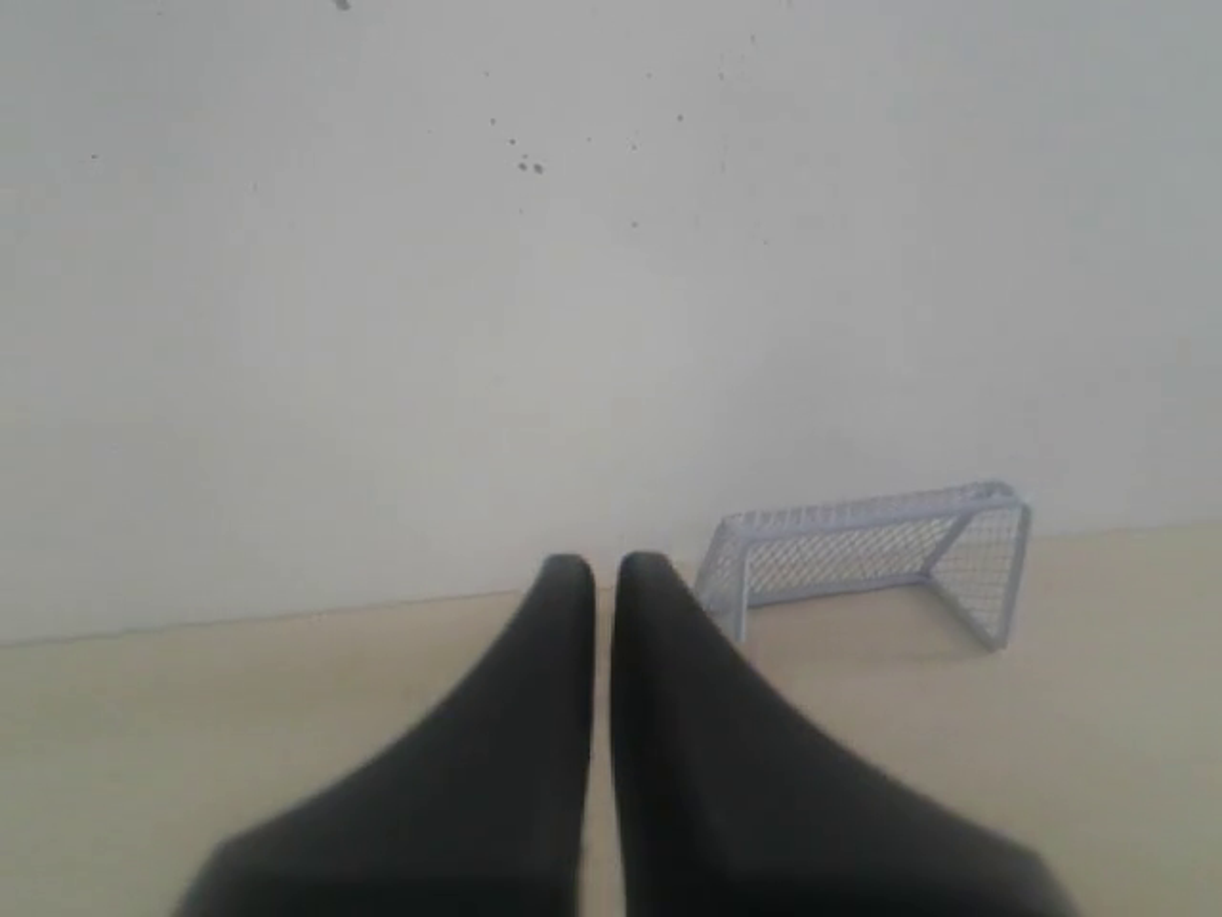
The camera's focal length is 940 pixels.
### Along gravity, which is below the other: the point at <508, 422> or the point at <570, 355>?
The point at <508, 422>

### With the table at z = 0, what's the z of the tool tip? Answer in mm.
337mm

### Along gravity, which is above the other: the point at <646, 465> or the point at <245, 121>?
The point at <245, 121>

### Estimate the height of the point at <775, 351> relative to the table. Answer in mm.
182mm

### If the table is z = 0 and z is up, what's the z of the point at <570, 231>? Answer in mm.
274mm

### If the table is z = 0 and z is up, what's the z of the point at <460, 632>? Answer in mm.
0mm

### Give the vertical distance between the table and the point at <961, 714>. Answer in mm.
0mm

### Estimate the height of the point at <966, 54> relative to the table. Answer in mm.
371mm

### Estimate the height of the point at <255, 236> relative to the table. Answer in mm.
280mm

